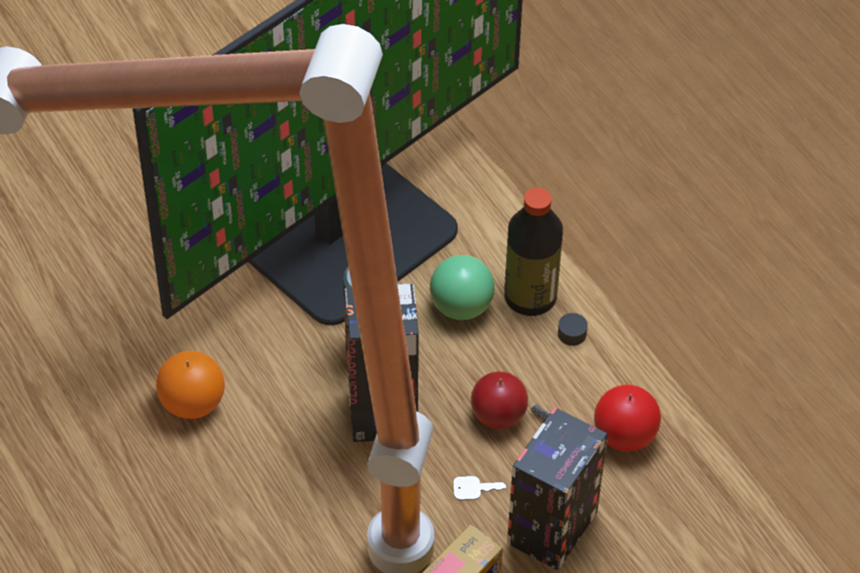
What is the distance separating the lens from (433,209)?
8.623ft

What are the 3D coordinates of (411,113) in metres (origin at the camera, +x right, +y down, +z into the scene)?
(-0.021, -0.199, 2.526)

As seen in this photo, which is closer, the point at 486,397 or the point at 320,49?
the point at 320,49

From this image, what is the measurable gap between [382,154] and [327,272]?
0.506 feet

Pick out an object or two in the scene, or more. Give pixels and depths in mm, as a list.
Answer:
- ball (461, 287): 2485 mm
- bottle (533, 255): 2456 mm

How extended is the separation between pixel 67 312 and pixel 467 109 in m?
1.377

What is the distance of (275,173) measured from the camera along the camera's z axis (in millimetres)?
2392

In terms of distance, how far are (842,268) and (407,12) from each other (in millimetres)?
1405

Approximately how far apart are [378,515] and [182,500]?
8.64 inches

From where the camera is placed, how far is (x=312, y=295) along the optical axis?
8.358 ft

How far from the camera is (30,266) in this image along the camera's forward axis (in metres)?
2.582

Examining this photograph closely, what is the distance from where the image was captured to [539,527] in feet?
7.525

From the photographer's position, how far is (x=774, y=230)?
3.628 m

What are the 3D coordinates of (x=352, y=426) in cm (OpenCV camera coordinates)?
(-8.5, 15.3, 240.9)

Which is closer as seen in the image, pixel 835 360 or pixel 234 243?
pixel 234 243

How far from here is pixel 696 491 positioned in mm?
2400

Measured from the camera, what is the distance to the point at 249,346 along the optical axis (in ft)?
8.247
